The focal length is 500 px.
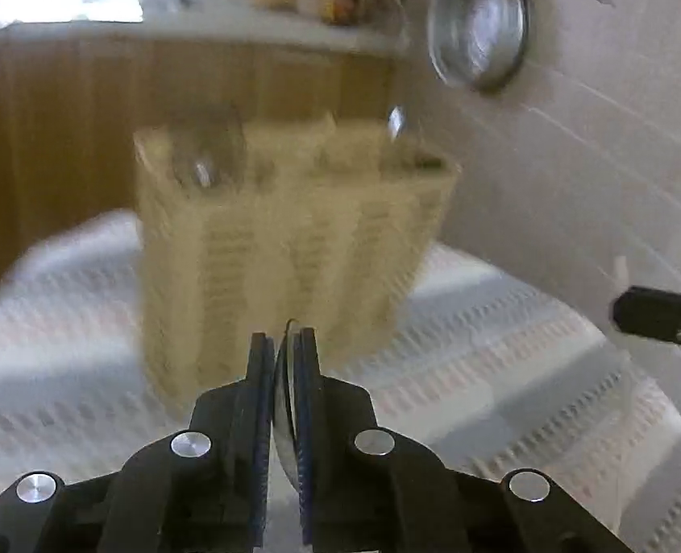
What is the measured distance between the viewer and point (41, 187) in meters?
1.169

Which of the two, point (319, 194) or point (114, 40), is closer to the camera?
point (319, 194)

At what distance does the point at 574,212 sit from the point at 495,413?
1.626 feet

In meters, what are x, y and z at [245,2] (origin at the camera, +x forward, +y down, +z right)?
(1.498, -0.944, -0.314)

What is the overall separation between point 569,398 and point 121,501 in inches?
15.01

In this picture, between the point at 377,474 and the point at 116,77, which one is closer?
the point at 377,474

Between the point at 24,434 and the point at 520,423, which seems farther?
the point at 520,423

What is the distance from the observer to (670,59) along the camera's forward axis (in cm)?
49.8

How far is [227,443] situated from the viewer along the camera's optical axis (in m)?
0.082

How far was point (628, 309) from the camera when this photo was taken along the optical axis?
7.68 inches

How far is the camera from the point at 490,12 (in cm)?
84.3

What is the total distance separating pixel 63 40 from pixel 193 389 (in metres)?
1.098

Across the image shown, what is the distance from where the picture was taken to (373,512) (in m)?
0.069

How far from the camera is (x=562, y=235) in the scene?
2.447 feet

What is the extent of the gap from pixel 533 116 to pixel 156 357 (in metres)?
0.751

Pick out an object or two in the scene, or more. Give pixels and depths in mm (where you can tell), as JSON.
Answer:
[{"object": "striped woven cloth", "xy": [496, 377], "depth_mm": 371}, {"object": "utensil basket", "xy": [295, 247], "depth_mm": 248}, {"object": "metal spoon", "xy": [287, 422]}]

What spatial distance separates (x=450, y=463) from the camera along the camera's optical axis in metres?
0.296

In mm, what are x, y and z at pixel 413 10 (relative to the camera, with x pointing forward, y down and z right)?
(1120, -668, 199)
